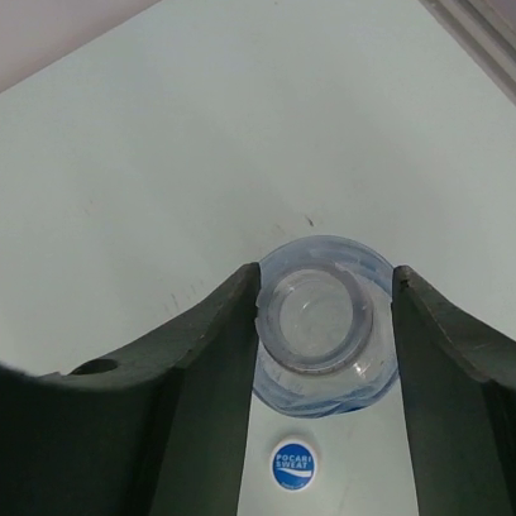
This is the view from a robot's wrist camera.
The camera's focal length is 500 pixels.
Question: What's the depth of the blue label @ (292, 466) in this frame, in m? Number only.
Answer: 0.284

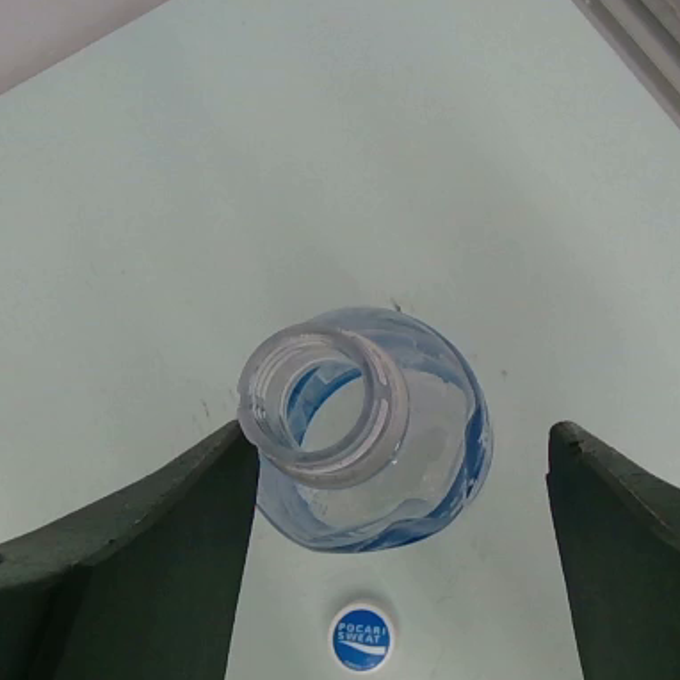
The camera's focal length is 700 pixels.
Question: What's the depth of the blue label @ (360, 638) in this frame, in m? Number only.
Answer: 0.294

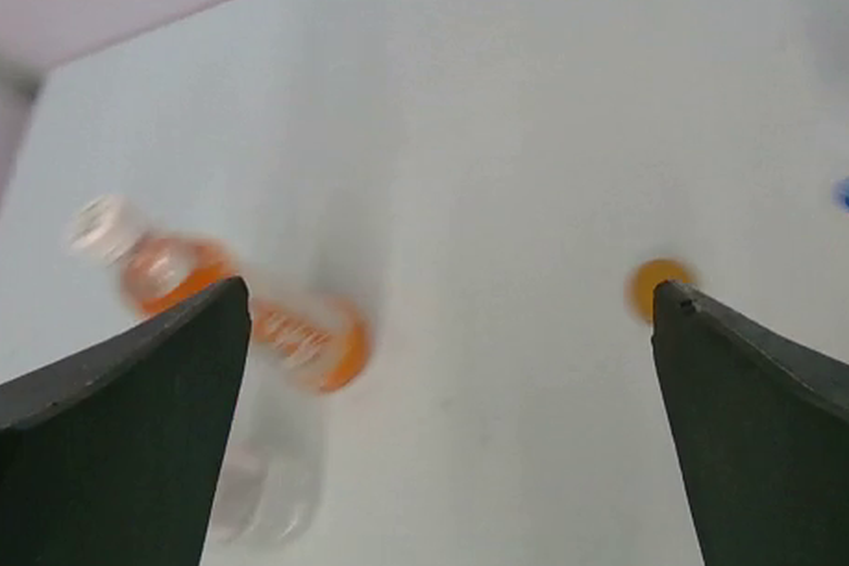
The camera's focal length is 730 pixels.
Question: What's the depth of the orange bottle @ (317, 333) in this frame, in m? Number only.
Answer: 0.446

